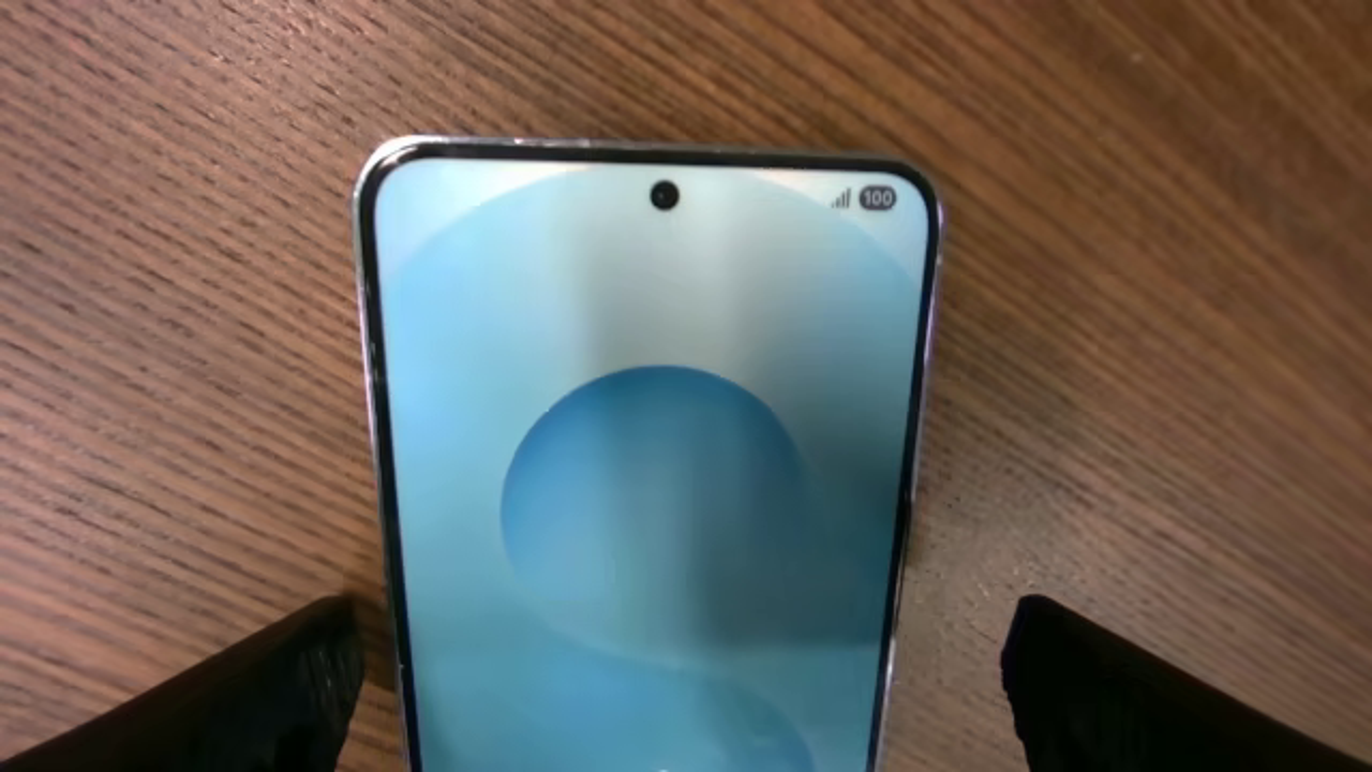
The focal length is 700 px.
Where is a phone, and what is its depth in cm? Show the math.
Pixel: (650, 303)
Edges: (376, 454), (914, 454)
Size in the image = 914 - 376 = 538 px
Physical size ~ 7.3 cm
Depth = focal length * physical size / size in the image = 700 * 7.3 / 538 = 9.5 cm
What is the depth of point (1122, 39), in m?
0.095
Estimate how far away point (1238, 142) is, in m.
0.101
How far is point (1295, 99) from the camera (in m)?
0.101
